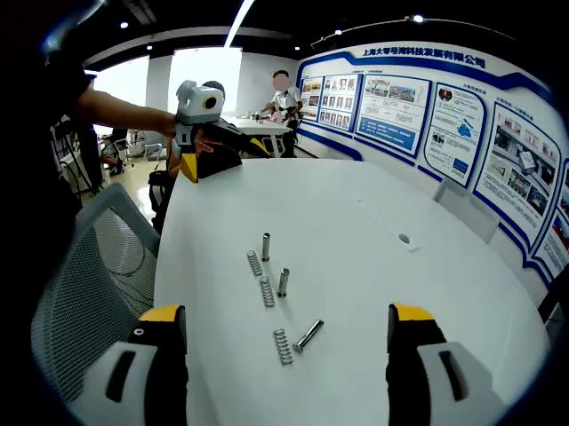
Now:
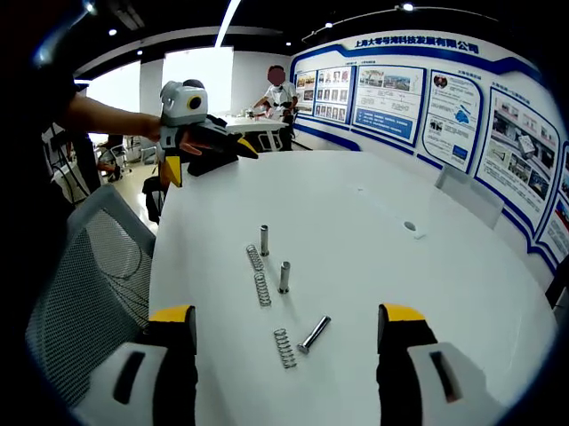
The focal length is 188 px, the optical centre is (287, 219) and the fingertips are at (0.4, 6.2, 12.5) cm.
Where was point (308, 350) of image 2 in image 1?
[302, 349]
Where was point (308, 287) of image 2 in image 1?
[305, 292]
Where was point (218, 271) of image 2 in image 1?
[221, 273]
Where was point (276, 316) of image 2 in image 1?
[277, 317]
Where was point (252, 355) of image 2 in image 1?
[252, 352]
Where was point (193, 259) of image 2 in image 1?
[197, 261]
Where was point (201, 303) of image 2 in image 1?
[204, 304]
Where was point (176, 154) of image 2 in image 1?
[191, 152]
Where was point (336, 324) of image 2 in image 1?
[329, 327]
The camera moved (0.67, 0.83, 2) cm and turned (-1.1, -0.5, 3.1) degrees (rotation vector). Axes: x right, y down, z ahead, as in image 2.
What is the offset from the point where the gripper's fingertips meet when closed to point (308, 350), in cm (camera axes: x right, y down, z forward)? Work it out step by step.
Match in image 1: (302, 349)
Lens distortion: too large to triangulate
Depth ≈ 18.4 cm
Right of the camera ≈ 2.4 cm
Down from the camera ≈ 15.6 cm
From the fingertips = (right, down, depth) − fingertips = (2.4, 15.6, 18.4) − (0.4, 6.2, 12.5) = (2.0, 9.4, 5.9) cm
Would closing now pinch that exact spot? no
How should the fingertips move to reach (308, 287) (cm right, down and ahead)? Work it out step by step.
Match in image 1: (305, 292)
Lens distortion: small
With the camera's turn undone = (305, 292) rotated by (1.1, 0.5, -3.1) degrees = (310, 287)
Disparity in x = 310 − 308 = 2 px, too small to triangulate
Depth ≈ 27.3 cm
Right of the camera ≈ 3.2 cm
Down from the camera ≈ 10.3 cm
From the fingertips = (right, down, depth) − fingertips = (3.2, 10.3, 27.3) − (0.4, 6.2, 12.5) = (2.8, 4.1, 14.8) cm
Would closing now pinch that exact spot? no
